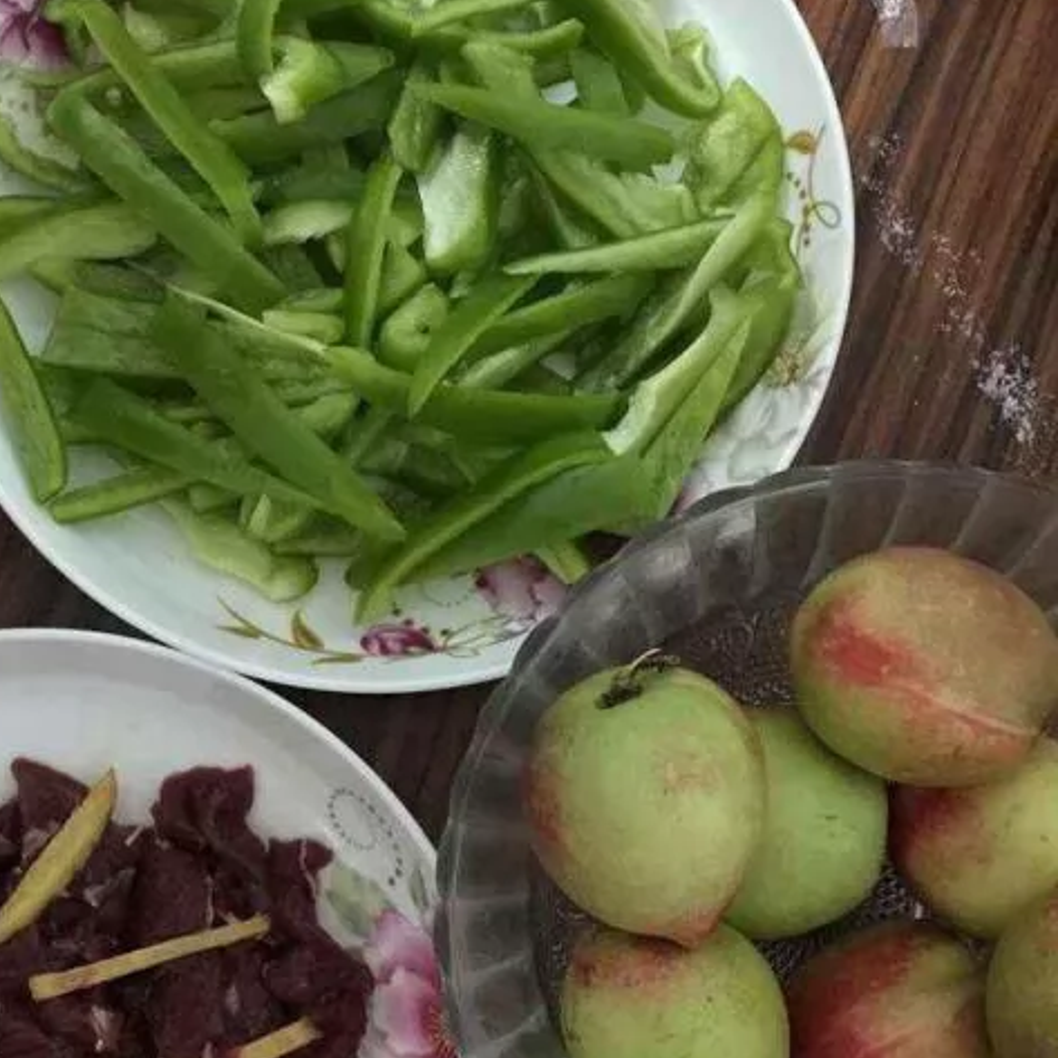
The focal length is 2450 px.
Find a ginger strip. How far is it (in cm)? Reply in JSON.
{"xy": [146, 958], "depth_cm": 60.7}
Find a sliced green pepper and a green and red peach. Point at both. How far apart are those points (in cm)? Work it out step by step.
Sliced green pepper: at (475, 403), depth ~ 58.0 cm
Green and red peach: at (647, 799), depth ~ 48.6 cm
Difference across the image ~ 9.5 cm
Depth difference = 58.0 - 48.6 = 9.4 cm
Straight-line distance = sqrt(difference across the image**2 + depth difference**2) = sqrt(9.5**2 + 9.4**2) = 13.4 cm
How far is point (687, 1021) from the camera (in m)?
0.498
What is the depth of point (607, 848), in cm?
49.4
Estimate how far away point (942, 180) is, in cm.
63.6
